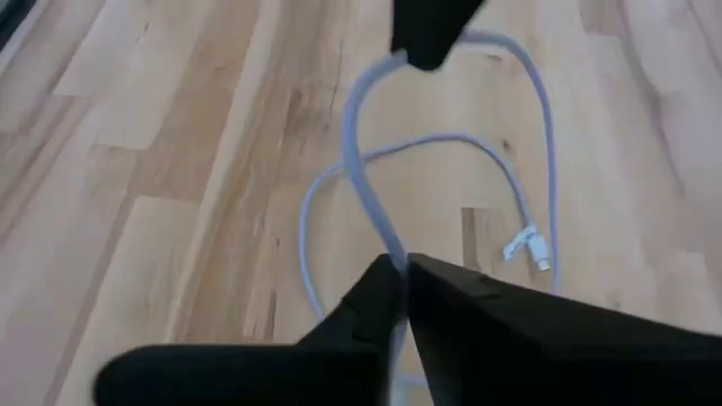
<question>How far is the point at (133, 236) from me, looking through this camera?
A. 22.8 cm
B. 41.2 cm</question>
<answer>A. 22.8 cm</answer>
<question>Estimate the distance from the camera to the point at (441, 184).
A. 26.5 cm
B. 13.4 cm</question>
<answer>A. 26.5 cm</answer>
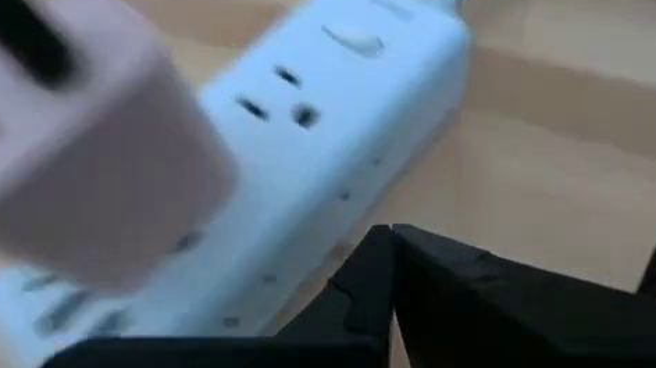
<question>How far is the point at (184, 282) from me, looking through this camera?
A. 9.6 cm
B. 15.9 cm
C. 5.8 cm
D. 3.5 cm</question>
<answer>A. 9.6 cm</answer>
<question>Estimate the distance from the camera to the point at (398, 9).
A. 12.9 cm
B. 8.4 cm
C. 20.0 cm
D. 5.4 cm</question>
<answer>A. 12.9 cm</answer>
